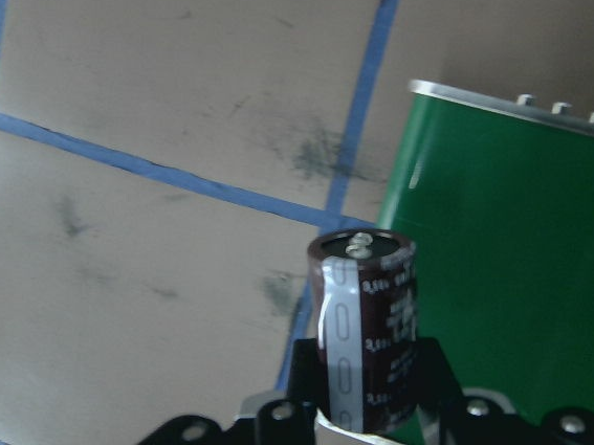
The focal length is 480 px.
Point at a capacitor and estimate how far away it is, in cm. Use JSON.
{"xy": [361, 269], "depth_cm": 11.9}
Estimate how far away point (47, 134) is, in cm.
31.3
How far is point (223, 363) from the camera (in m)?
0.312
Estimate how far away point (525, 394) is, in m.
0.205
